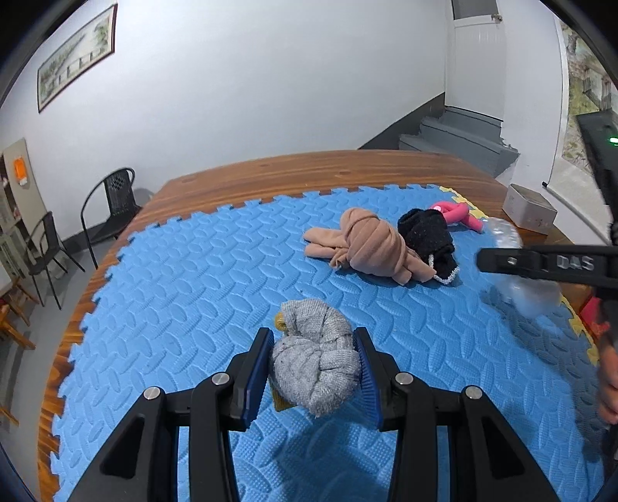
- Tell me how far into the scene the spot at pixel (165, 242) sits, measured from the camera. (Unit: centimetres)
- 29.0 cm
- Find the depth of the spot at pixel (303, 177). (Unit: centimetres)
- 47.7 cm
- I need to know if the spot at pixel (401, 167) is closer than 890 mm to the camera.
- yes
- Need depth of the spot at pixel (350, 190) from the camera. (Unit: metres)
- 0.363 m
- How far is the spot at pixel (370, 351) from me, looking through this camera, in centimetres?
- 9.3 cm
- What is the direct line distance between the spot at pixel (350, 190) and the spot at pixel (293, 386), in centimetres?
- 33.5 cm
